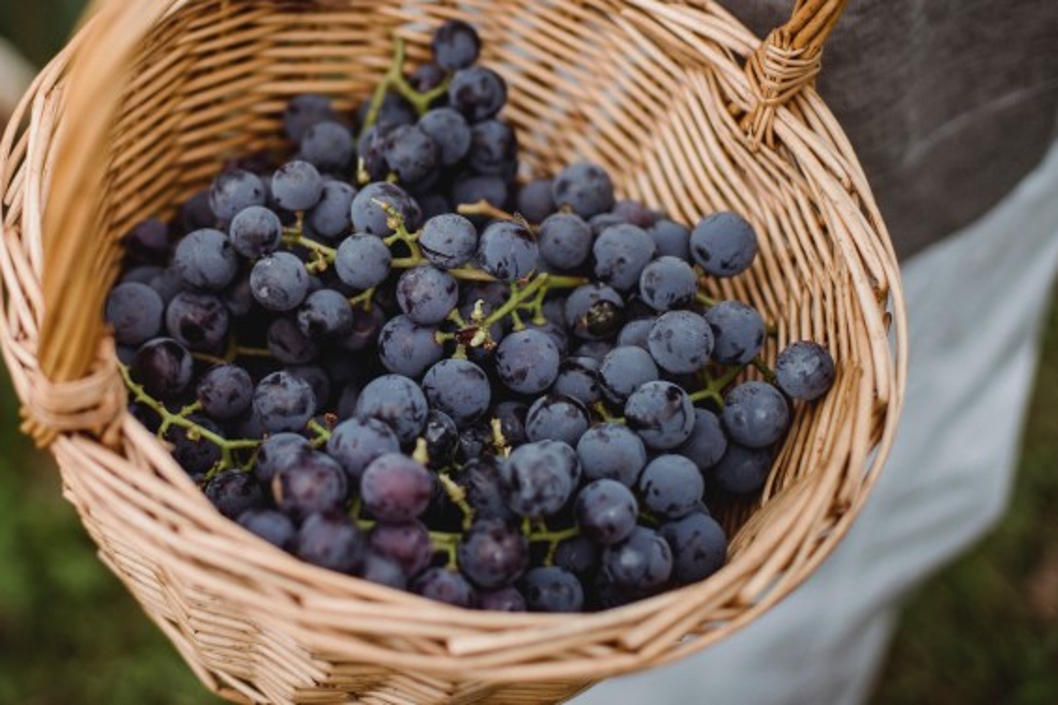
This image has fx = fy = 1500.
Planning a pinch grasp on the grape cluster: how wide is it? Round it. 0.19 m
Guess how far the grape cluster is from the lens. Round it. 0.44 m
